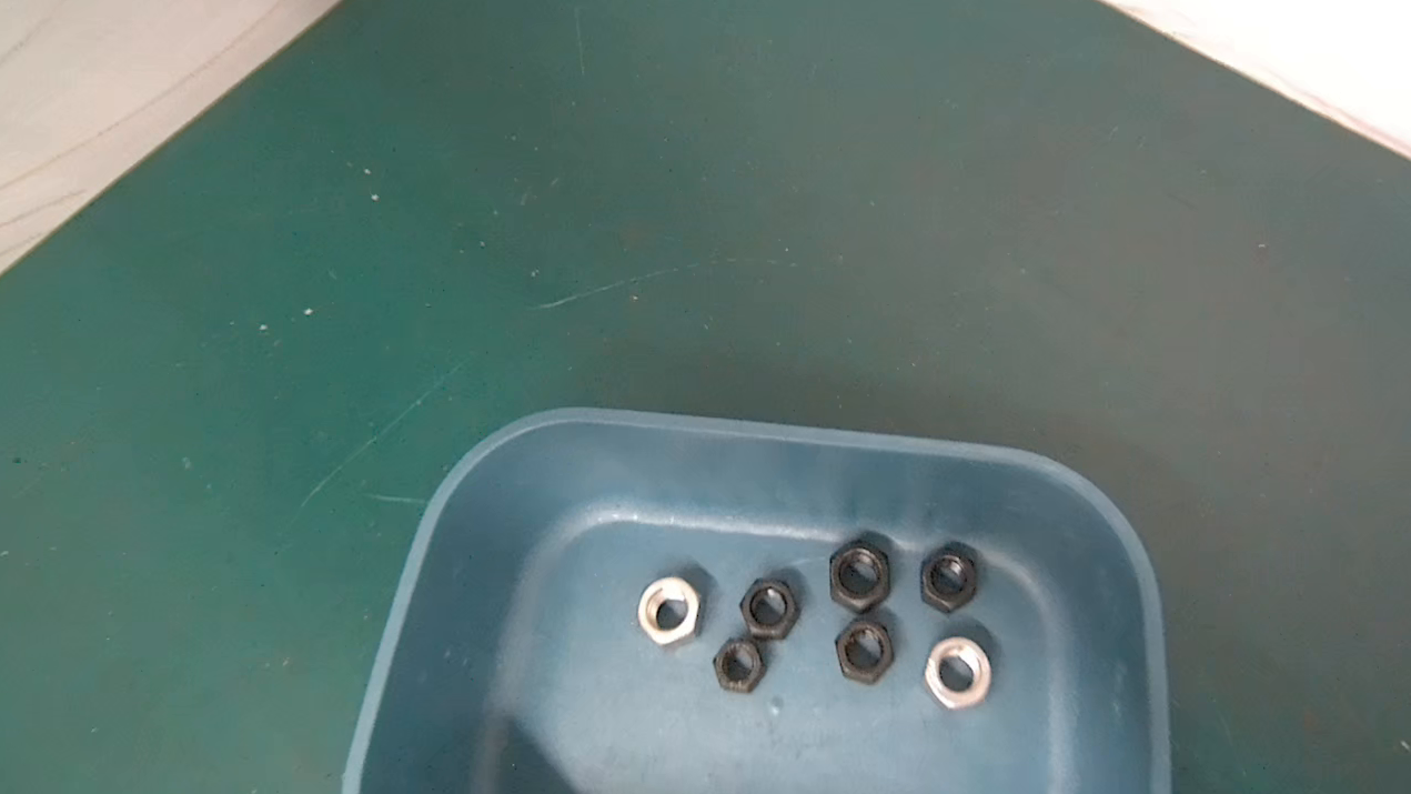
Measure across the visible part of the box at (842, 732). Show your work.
True size ≈ 24.8 cm
Edges: (376, 660), (1171, 784)
Size in the image = √((1171 − 376)² + (784 − 660)²) = 805 px
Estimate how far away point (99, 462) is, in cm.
34.6
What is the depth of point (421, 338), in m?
0.363
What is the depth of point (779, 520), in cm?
31.7
